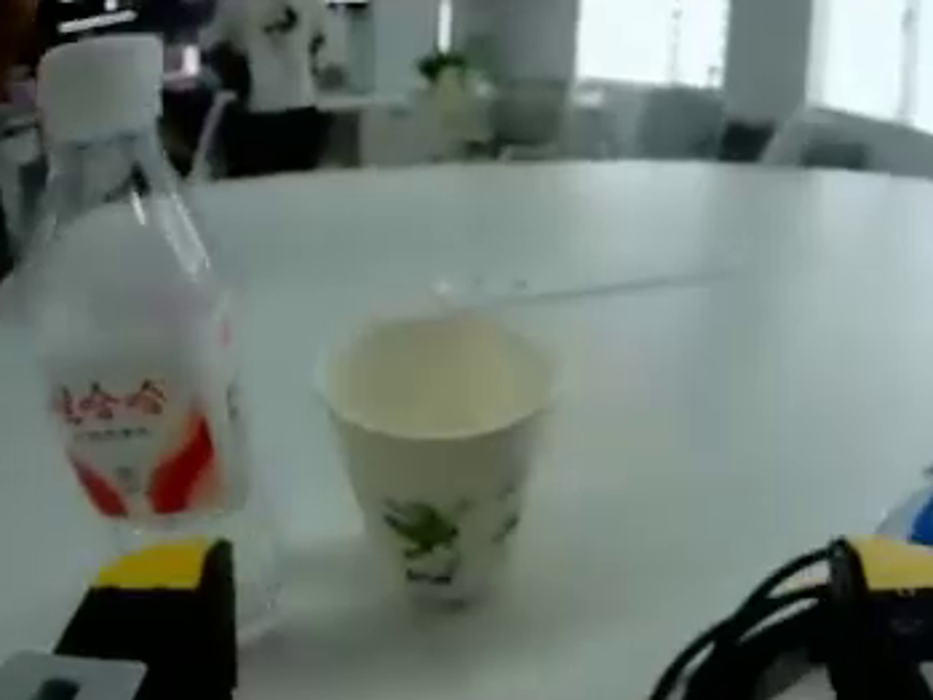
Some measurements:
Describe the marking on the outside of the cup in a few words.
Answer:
Green and dark printed design
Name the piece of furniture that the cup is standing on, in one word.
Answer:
Table
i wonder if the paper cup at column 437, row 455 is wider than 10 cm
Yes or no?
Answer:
no
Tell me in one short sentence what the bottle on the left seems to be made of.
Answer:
The bottle seems to be made of clear plastic.
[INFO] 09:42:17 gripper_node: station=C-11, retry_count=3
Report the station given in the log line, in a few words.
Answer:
Station C-11
